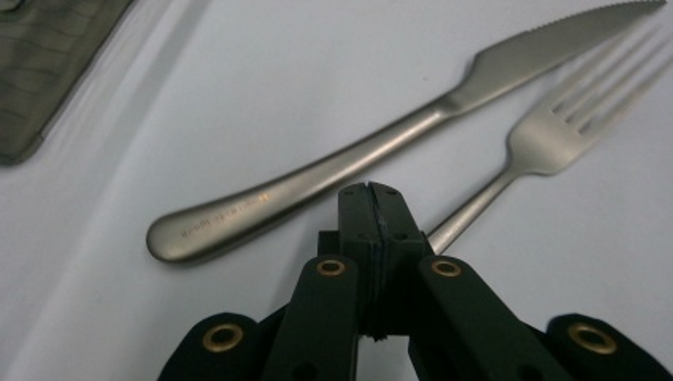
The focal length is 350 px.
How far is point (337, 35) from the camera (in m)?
0.149
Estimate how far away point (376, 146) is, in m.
0.123
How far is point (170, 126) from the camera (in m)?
0.130
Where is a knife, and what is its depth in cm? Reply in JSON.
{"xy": [199, 232], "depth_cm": 10.9}
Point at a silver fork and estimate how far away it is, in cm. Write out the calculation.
Location: (567, 123)
Edge pixels: (521, 119), (568, 166)
Size in the image = sqrt((568 - 521)^2 + (166 - 119)^2) = 66 px
Physical size ≈ 2.4 cm
Depth = focal length * physical size / size in the image = 350 * 2.4 / 66 = 12.7 cm
